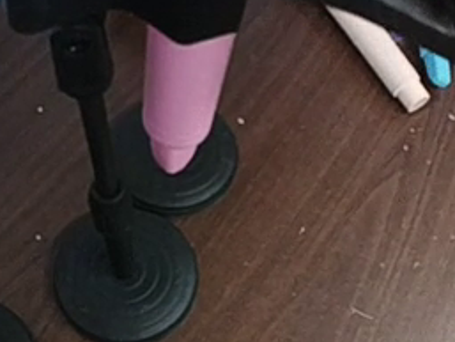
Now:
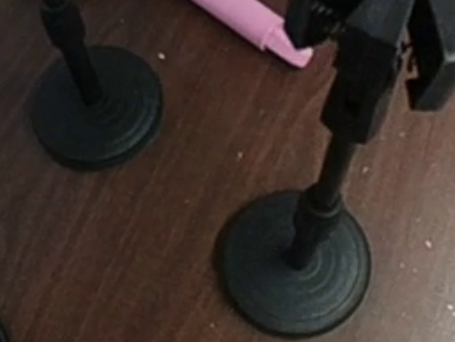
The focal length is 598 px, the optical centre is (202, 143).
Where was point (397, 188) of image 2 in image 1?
[442, 286]
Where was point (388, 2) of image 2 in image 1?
moved
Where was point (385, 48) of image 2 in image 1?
moved
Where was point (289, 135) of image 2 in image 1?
[350, 219]
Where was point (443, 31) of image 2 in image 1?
moved
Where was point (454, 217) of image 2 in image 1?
out of view
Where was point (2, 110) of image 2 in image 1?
[75, 138]
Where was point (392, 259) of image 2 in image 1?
out of view
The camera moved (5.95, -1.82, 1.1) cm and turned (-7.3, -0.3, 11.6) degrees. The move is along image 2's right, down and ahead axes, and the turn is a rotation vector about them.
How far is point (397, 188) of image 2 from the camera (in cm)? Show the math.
Match in image 1: (442, 286)
Lens distortion: too large to triangulate
Depth: about 44.7 cm
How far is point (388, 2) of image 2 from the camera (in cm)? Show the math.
Match in image 1: it moved, so can't triangulate
Depth: about 13.9 cm
